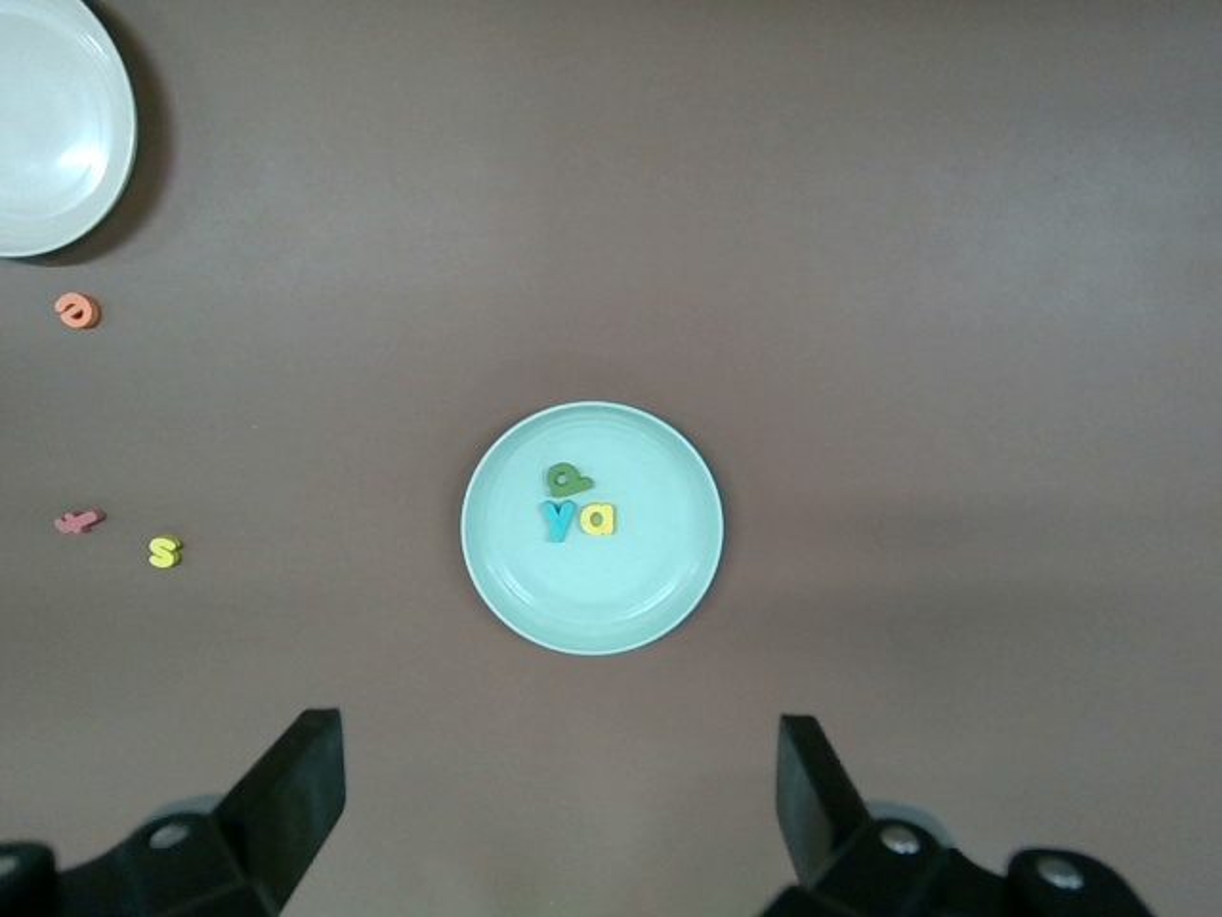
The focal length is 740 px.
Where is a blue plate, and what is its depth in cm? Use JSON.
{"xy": [592, 507], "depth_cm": 57.5}
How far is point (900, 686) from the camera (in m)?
0.61
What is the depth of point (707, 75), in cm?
52.9
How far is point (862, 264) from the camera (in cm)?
55.2
